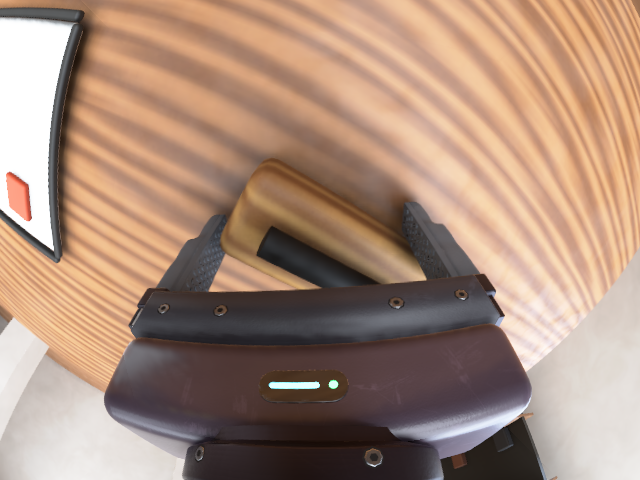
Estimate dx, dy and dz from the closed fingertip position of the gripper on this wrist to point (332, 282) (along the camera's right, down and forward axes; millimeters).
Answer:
(9, 32, -38)

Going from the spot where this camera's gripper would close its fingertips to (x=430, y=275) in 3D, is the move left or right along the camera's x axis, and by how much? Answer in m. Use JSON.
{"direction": "right", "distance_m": 0.056}

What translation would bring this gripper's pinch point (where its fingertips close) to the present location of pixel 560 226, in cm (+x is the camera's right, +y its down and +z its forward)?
(21.7, 0.0, 0.4)

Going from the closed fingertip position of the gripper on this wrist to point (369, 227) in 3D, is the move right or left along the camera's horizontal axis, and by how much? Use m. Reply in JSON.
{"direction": "right", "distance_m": 0.029}

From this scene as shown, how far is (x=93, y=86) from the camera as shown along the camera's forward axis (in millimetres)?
108

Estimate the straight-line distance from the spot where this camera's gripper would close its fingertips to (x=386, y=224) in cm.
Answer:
4.6

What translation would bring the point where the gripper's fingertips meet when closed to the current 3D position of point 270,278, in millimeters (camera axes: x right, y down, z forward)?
(-32, 39, 24)

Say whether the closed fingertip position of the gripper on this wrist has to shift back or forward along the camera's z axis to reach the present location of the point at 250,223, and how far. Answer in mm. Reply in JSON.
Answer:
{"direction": "back", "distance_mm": 39}

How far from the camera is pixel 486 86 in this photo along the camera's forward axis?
0.117 metres

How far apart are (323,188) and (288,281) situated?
5.4cm

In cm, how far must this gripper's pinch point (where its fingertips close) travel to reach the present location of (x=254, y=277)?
6.3

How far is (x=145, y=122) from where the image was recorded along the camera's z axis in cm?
12.6

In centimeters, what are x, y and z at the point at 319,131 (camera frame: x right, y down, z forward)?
(0.0, -5.9, 13.6)

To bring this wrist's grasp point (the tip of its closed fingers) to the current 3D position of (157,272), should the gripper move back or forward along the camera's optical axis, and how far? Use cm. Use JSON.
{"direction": "forward", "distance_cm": 2.2}

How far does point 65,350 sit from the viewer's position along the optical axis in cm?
28.2

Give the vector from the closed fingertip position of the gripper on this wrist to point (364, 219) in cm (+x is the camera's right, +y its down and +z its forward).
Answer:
(2.7, 0.1, -2.4)

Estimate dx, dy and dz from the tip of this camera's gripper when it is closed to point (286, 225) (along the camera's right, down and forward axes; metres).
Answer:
(-0.013, 0.005, -0.038)

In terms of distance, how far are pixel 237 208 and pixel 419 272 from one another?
10.4cm

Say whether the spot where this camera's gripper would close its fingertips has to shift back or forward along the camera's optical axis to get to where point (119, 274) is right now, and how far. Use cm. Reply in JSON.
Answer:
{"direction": "forward", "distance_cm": 2.4}

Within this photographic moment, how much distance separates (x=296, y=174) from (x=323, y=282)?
0.183 ft
